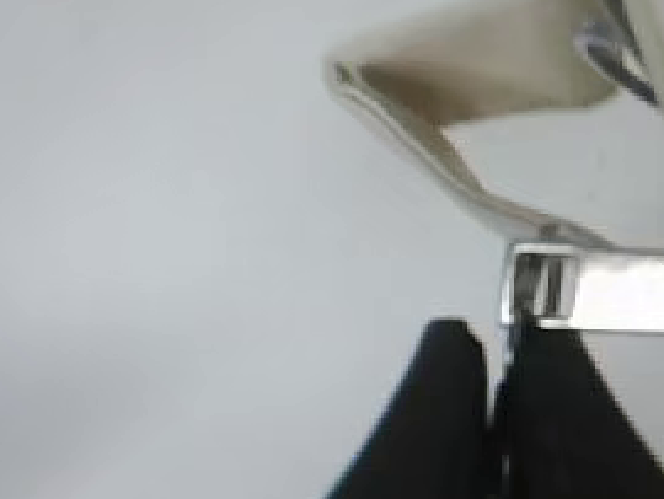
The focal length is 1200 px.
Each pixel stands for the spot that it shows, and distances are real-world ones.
(1) From the point at (102, 264), how far is the point at (625, 421)? A rough figure will do.
Solution: ~0.19 m
(2) How far is the point at (475, 38) from me, looking through this camera? A rough figure will do.
Solution: ~0.24 m
(3) What's the z-distance of the point at (146, 399) from the camera? A rough figure will do.
Solution: ~0.25 m
(4) Compared with the point at (625, 421), is the point at (343, 301) closer to the camera? (Y/N)
Solution: N
(5) Report the point-to-point distance between the point at (466, 57) and the point at (343, 301). A rough figure will do.
Solution: ~0.05 m
